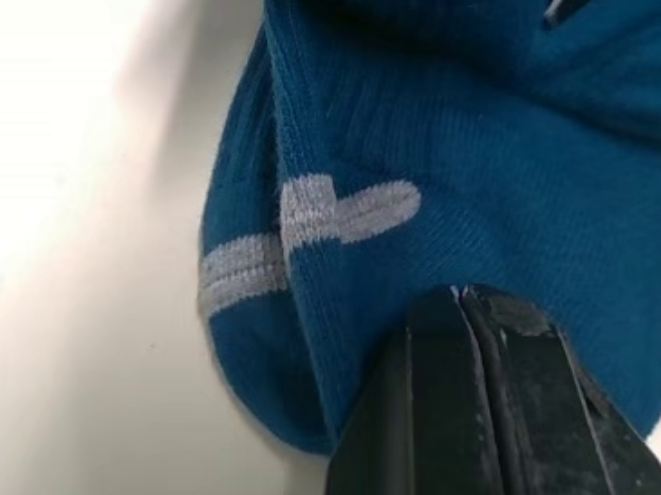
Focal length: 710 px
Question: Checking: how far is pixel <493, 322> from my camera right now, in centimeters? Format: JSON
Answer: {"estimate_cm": 7.8}

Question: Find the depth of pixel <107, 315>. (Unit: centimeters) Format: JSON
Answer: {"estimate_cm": 11.4}

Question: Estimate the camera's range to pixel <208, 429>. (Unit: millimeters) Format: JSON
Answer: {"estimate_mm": 107}

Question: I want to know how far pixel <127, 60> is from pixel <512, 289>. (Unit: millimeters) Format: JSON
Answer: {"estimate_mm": 83}

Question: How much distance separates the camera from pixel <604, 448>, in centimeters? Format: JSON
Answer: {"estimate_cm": 6.2}

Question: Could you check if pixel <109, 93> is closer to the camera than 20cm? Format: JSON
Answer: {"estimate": true}

